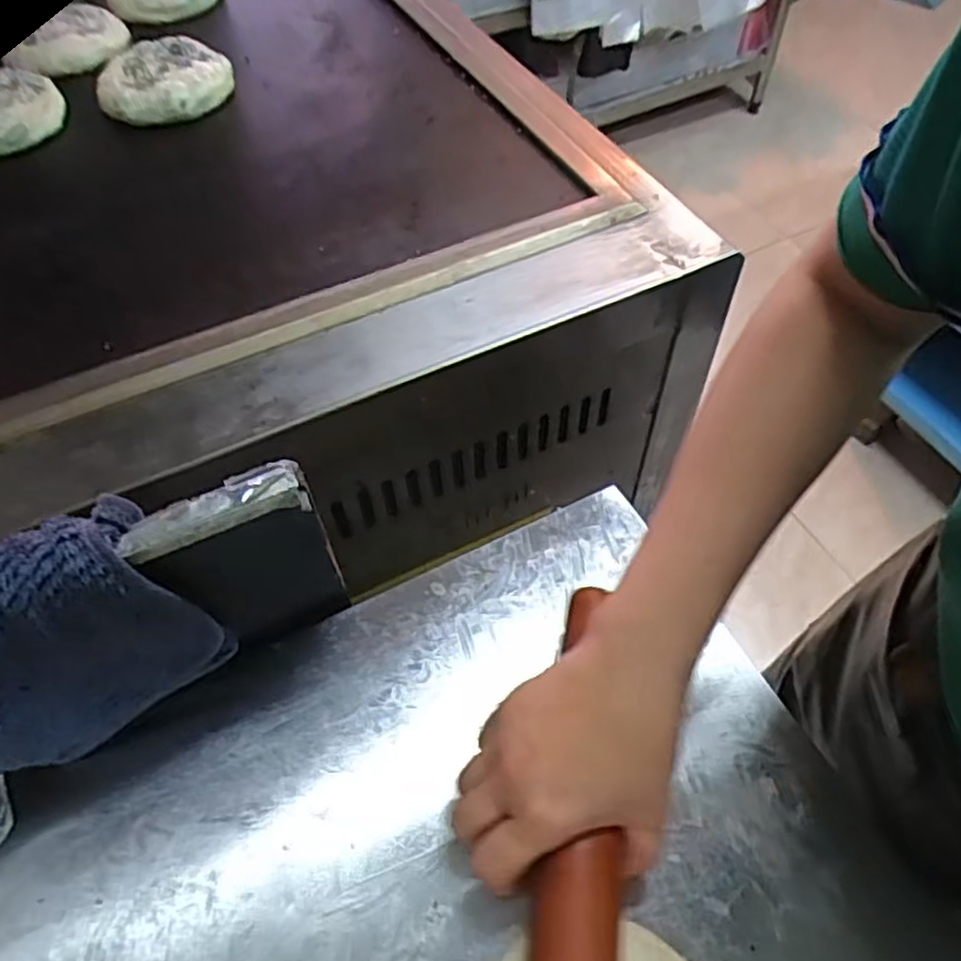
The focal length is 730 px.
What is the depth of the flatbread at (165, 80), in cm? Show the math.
Edges: (96, 92), (233, 70)
Actual size ≈ 14.1 cm
Size in pixels = √((233 − 96)² + (92 − 70)²) = 139 px
Depth = focal length × actual size ÷ size in pixels = 730 × 14.1 ÷ 139 = 74.1 cm
